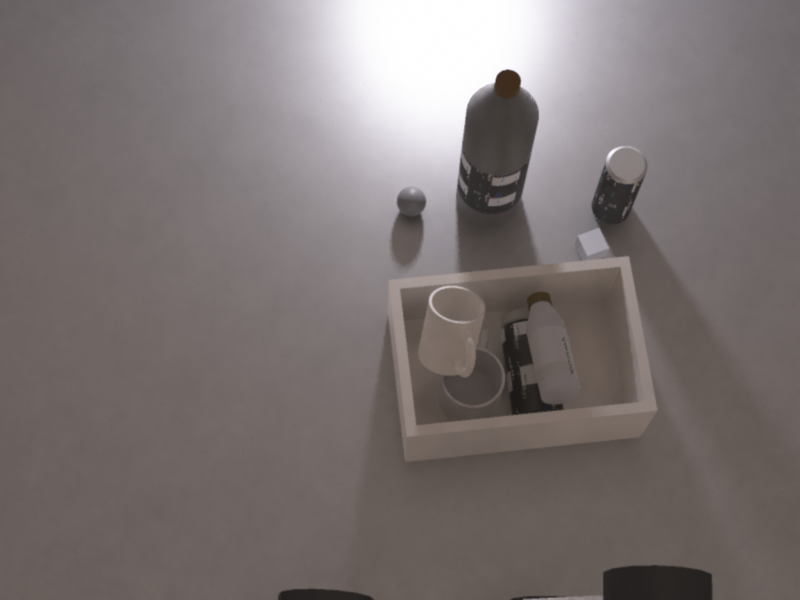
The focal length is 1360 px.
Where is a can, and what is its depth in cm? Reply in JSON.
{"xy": [619, 185], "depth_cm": 172.1}
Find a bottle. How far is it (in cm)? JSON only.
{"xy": [496, 150], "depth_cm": 162.6}
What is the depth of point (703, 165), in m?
1.869
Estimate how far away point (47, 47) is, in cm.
192.3
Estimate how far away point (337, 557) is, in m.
1.671
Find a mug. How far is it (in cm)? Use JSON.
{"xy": [474, 387], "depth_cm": 174.4}
